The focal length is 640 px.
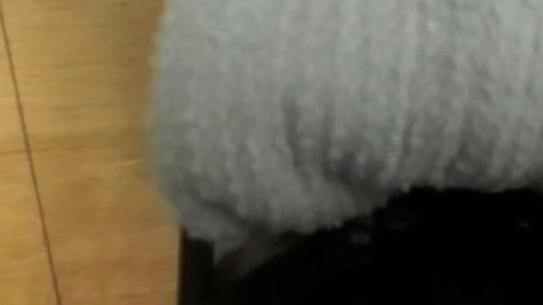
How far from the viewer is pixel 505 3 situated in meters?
0.090

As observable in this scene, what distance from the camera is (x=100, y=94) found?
0.801ft

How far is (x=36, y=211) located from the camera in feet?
0.852

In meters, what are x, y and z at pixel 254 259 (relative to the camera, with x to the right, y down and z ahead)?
(-0.003, 0.020, 0.123)

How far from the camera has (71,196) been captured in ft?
0.845

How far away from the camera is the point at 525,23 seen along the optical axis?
9.1 cm

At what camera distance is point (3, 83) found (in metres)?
0.243

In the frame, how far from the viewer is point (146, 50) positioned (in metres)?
0.239

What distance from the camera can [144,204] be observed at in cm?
25.9

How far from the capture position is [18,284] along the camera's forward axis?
27.0cm
